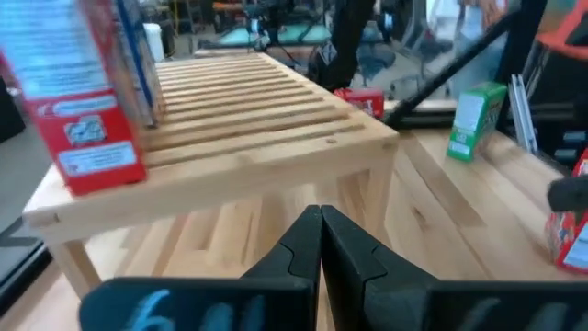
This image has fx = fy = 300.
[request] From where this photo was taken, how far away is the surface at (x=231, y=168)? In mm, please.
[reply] 197
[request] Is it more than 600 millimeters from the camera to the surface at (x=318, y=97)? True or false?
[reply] false
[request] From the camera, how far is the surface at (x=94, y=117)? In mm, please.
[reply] 156
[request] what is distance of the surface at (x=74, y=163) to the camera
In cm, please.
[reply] 16.3
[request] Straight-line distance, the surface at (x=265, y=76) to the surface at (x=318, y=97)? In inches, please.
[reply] 4.4
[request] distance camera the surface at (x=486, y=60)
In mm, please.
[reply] 593
